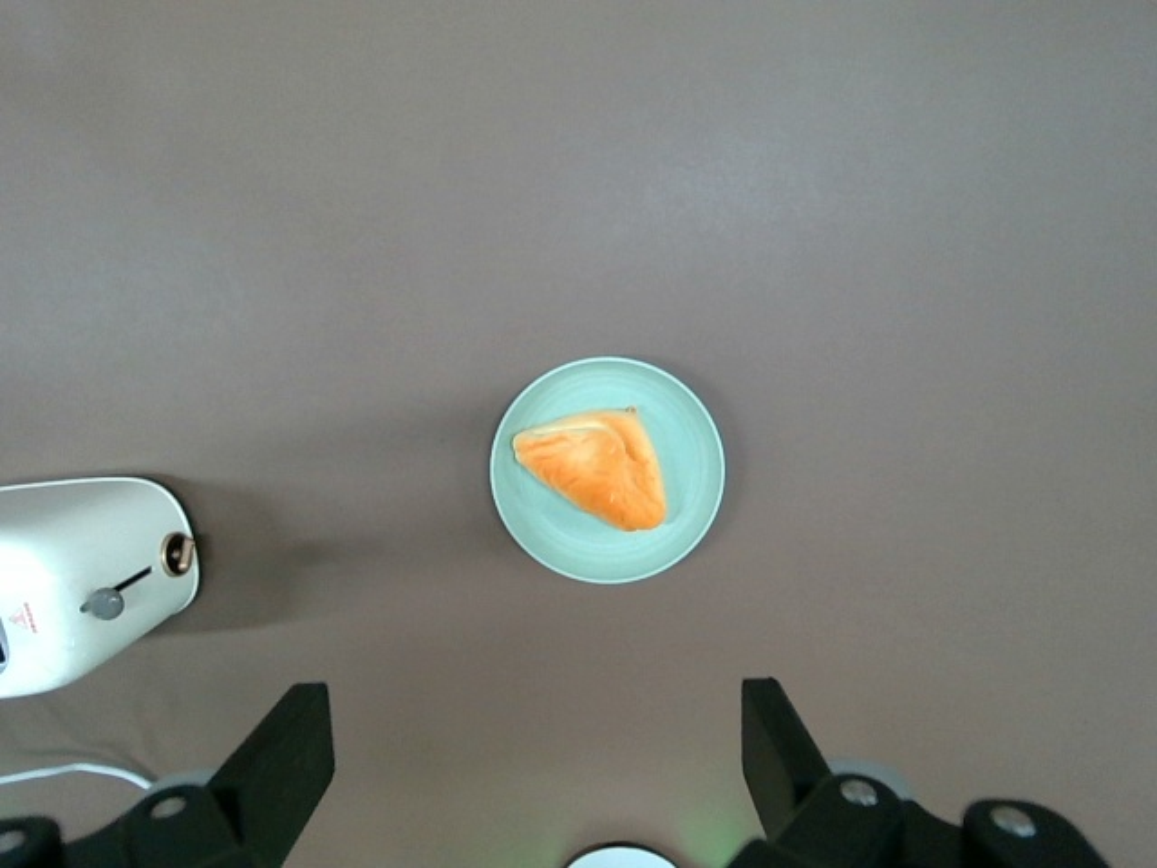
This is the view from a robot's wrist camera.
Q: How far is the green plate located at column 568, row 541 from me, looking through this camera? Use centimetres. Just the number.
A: 62.1
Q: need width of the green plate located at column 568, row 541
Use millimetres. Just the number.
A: 202
